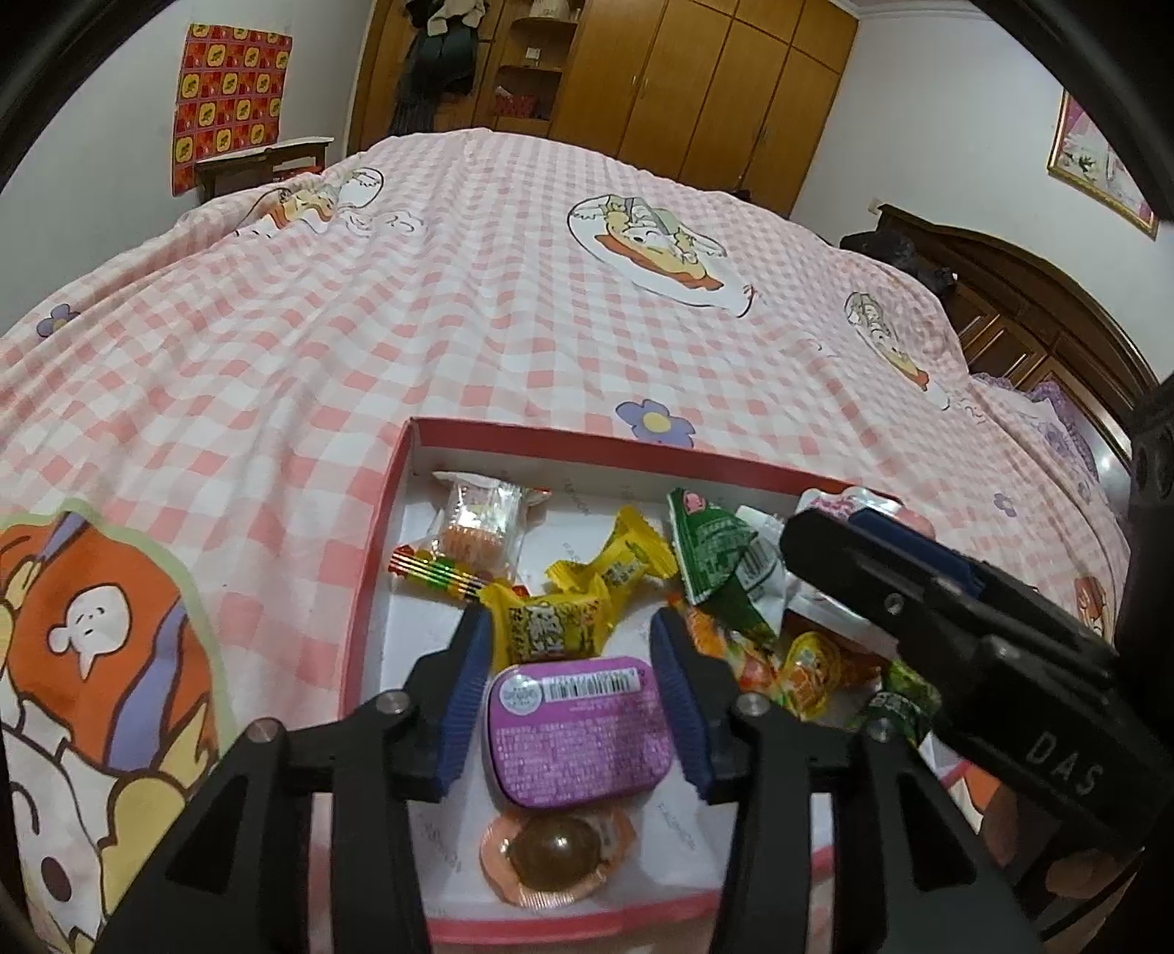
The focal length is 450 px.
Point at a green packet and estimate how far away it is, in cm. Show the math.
Position in the image: (731, 568)
Edges: (698, 606), (748, 524)
Apparent size = √((748 - 698)² + (606 - 524)²) = 96 px
Physical size ≈ 3.6 cm
Distance from the camera = focal length × physical size / apparent size = 450 × 3.6 / 96 = 16.9 cm
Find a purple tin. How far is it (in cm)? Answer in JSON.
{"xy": [577, 733], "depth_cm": 12.2}
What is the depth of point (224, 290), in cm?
24.7
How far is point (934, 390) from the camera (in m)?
0.657
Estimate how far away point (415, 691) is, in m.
0.080
